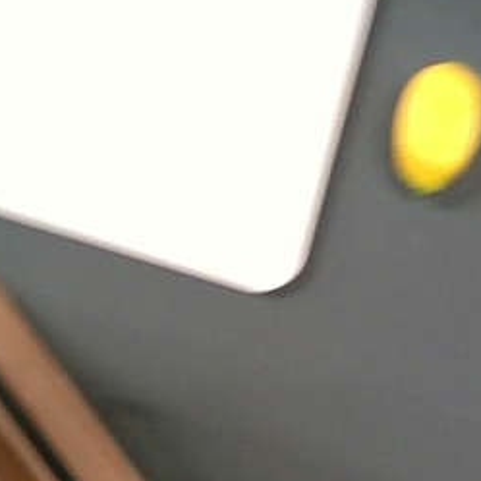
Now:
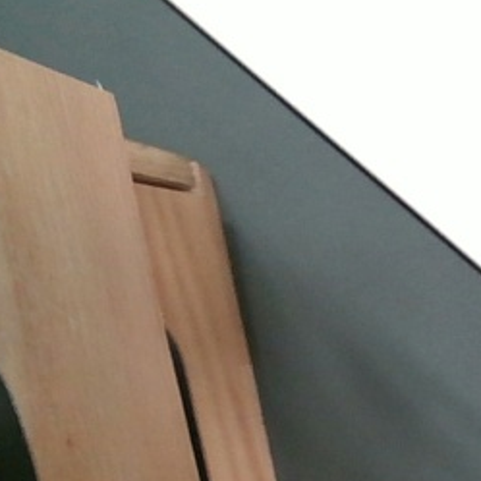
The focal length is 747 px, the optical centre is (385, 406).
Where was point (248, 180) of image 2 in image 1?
[7, 268]
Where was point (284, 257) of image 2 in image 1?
[49, 303]
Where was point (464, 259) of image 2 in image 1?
[145, 259]
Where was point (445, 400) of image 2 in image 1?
[173, 342]
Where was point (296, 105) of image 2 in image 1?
[13, 214]
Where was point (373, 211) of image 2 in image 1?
[84, 254]
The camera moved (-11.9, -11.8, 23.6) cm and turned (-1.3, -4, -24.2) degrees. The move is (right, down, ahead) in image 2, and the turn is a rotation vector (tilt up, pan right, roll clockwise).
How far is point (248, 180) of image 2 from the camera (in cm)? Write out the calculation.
Match in image 1: (7, 268)
Lens distortion: small
With the camera's turn undone = (7, 268) rotated by (1.3, 4, 24.2) degrees = (157, 126)
Parallax in x = 157 - 248 = -91 px
Pixels from centre = 157 - 385 = -228 px
Depth = (focal length * move right - pixels from centre * move ahead) / parallax = (747 * (-11.9) - (-228) * 23.6) / (-91) = (-8889.3 - (-5380.8)) / (-91) = -3508.5 / (-91) = 38.6 cm
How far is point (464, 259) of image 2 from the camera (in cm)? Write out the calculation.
Match in image 1: (145, 259)
Lens distortion: small
With the camera's turn undone = (145, 259) rotated by (1.3, 4, 24.2) degrees = (282, 170)
Parallax in x = 282 - 464 = -182 px
Pixels from centre = 282 - 385 = -103 px
Depth = (focal length * move right - pixels from centre * move ahead) / parallax = (747 * (-11.9) - (-103) * 23.6) / (-182) = (-8889.3 - (-2430.8)) / (-182) = -6458.5 / (-182) = 35.5 cm
